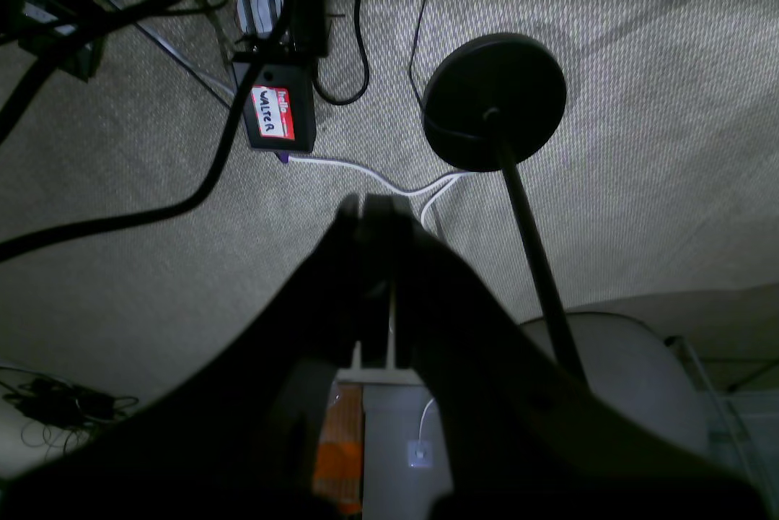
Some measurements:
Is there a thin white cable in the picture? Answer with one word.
Yes

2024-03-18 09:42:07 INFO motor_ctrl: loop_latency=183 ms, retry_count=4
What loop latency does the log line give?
183 ms

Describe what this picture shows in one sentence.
A dark gripper reaches over a grey woven surface holding a small black box with a name sticker, several cables, and a round black disc attached to a rod.

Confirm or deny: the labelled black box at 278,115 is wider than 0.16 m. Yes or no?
no

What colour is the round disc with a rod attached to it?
The round disc is black.

